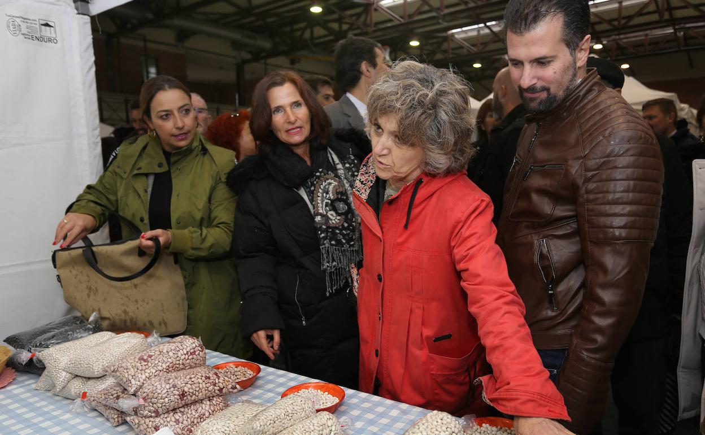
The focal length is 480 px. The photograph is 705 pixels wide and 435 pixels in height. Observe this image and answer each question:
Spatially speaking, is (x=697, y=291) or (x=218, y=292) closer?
(x=697, y=291)

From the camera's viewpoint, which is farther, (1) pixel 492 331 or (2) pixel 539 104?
(2) pixel 539 104

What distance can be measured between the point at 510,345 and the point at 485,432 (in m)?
0.21

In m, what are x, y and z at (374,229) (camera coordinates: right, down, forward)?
(0.07, 0.04, 1.39)

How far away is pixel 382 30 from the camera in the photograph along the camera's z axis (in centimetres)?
1049

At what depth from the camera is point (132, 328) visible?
183cm

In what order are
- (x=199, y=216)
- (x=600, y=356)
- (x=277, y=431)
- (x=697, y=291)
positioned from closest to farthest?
1. (x=277, y=431)
2. (x=600, y=356)
3. (x=697, y=291)
4. (x=199, y=216)

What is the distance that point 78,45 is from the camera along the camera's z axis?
7.55 feet

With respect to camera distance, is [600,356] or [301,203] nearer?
[600,356]

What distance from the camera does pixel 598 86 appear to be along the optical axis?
131cm

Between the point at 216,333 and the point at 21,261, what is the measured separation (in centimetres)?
94

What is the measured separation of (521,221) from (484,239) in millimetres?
260

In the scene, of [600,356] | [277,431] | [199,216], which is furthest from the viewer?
[199,216]

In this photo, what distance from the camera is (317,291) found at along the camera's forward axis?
70.6 inches

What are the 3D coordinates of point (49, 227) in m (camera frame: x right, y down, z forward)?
(-1.42, 0.05, 2.23)

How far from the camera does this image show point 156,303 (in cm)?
189

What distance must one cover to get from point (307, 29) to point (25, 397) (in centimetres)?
1272

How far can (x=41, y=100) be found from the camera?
7.16 ft

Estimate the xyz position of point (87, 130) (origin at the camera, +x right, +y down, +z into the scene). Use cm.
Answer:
(-131, -43, 235)

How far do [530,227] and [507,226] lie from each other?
4.0 inches

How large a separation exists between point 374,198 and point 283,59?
14.7 meters

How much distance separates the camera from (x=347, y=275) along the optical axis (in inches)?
70.9

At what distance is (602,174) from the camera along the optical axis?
3.94ft
